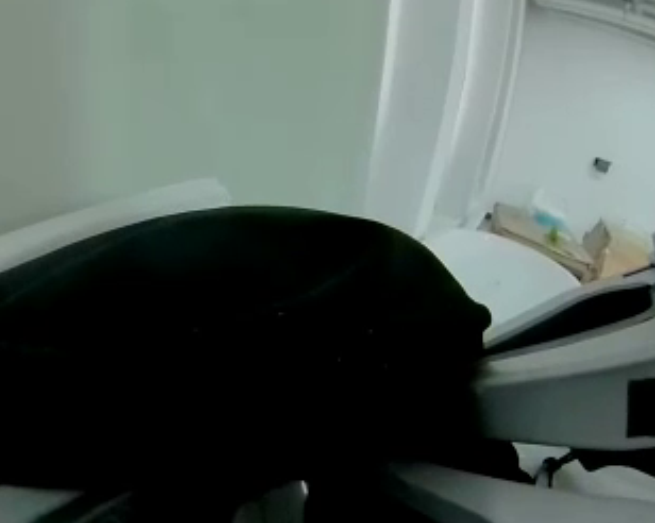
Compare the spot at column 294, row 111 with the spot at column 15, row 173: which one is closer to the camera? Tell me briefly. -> Going with the spot at column 15, row 173.
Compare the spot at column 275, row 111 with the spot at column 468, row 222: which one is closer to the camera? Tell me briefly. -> Going with the spot at column 275, row 111.
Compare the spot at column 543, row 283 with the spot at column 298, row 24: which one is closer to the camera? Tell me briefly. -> Going with the spot at column 298, row 24.
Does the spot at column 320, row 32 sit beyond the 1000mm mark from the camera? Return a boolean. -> False
